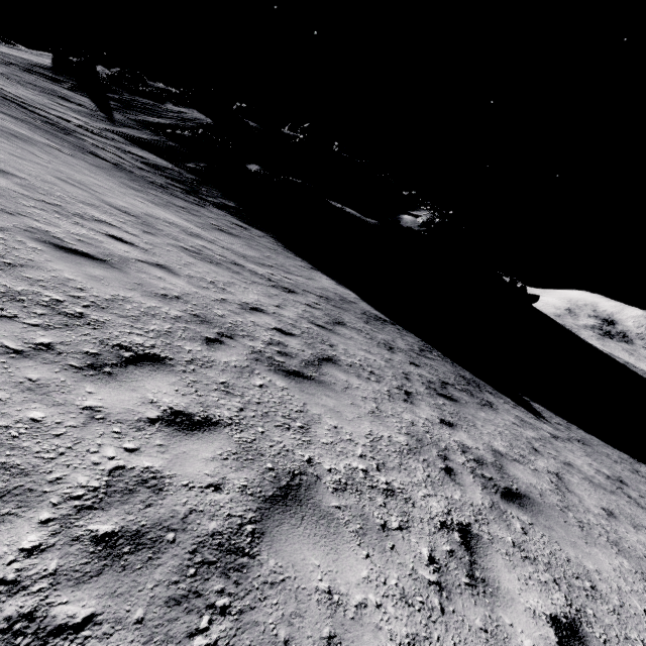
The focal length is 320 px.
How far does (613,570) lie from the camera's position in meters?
4.72

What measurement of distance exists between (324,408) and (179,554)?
9.73ft

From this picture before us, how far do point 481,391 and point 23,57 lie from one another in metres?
54.3

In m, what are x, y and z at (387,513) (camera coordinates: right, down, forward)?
(0.66, 1.95, 3.31)

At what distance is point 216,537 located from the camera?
7.11 feet

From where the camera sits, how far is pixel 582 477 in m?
8.85

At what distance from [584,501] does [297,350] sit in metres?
7.10

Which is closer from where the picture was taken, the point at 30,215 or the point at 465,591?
the point at 465,591

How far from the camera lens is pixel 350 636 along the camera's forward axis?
79.7 inches

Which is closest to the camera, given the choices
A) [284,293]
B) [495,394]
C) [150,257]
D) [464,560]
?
[464,560]

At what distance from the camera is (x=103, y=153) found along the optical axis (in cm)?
1634

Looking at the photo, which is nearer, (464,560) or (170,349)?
(464,560)

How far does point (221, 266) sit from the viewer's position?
32.2ft

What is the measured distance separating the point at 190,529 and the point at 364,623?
1.32 meters

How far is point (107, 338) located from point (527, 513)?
6399 mm

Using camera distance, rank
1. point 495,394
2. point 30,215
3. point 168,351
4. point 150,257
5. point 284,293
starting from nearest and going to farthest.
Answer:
point 168,351, point 30,215, point 150,257, point 284,293, point 495,394

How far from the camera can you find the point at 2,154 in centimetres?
824

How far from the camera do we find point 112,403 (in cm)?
278

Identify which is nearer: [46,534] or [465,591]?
[46,534]

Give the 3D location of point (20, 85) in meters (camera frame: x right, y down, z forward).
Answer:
(-20.72, -16.29, 22.14)

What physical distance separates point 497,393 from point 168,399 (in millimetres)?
14595

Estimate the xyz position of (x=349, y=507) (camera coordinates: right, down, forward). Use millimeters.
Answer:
(258, 1774, 3111)

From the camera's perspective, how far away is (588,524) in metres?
5.92
